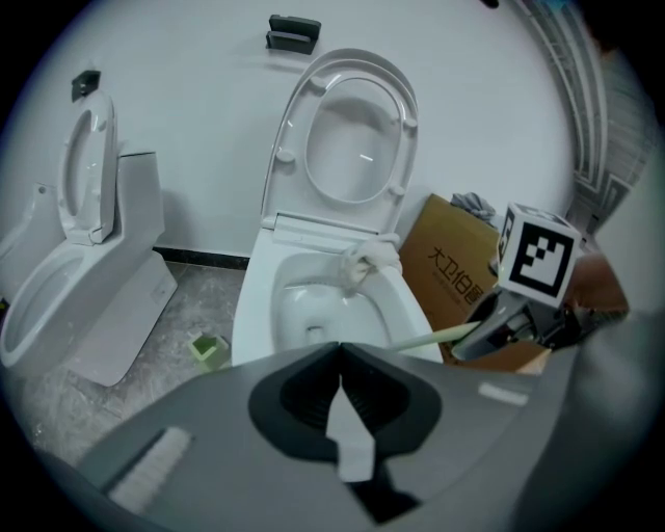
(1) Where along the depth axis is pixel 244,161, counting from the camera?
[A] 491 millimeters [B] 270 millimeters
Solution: A
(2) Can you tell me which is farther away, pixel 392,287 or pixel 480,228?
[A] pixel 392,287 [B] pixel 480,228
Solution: B
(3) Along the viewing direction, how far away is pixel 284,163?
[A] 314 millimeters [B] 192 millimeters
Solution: A
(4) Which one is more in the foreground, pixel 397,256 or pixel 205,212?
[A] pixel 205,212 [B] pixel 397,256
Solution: B
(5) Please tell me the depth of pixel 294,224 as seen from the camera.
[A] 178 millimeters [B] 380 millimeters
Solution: B
